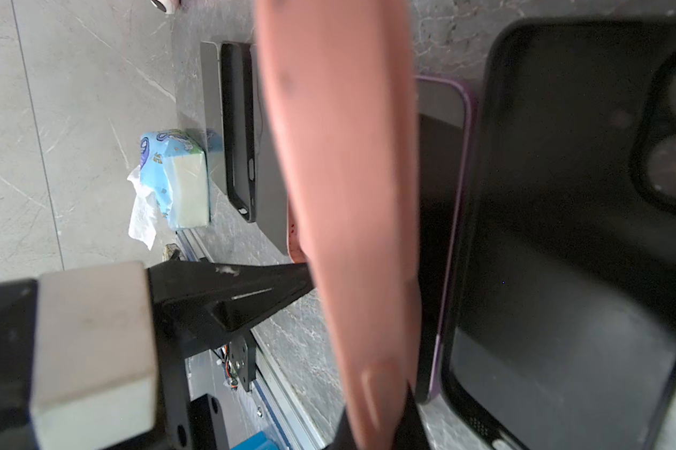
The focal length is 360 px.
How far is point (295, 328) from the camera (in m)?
0.307
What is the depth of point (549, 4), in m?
0.115
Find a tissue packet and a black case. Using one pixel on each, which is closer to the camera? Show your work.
Tissue packet: pixel (172, 164), depth ~ 45.2 cm
Black case: pixel (586, 224), depth ~ 11.3 cm
Comparison: 11.3 < 45.2
Closer: black case
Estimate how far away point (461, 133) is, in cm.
14.6
